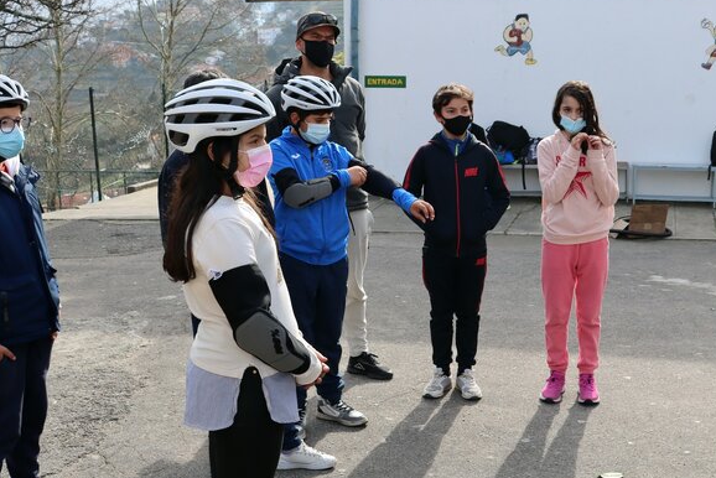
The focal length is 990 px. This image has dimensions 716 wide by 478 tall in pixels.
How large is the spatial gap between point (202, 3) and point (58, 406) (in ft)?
130

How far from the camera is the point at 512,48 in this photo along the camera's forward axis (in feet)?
48.9

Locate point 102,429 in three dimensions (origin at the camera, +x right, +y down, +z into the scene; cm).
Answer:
(-153, 115, 611)

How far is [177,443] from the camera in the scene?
228 inches

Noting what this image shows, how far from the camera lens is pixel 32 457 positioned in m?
4.87

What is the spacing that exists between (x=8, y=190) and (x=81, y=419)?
221cm

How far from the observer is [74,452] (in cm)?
575

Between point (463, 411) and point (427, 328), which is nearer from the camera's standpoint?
point (463, 411)

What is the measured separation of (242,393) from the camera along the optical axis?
10.7ft

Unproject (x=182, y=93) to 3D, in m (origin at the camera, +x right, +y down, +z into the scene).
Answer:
(-0.59, -0.50, 3.47)

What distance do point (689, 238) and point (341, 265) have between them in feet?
25.2

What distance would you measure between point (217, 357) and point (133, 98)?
137 ft

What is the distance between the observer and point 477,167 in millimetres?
6384

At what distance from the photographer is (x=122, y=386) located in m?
6.91

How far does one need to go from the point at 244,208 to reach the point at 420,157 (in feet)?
10.7

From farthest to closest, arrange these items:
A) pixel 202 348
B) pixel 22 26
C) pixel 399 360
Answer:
pixel 22 26 > pixel 399 360 > pixel 202 348

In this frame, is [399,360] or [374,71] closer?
[399,360]

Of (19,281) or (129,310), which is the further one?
(129,310)

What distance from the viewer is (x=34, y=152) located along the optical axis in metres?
35.7

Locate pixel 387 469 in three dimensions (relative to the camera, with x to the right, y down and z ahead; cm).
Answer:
(16, 124, 531)

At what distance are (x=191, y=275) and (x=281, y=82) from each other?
3.69m

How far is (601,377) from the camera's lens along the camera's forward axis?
675 cm

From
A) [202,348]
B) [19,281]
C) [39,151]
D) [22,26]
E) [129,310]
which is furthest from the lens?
[39,151]
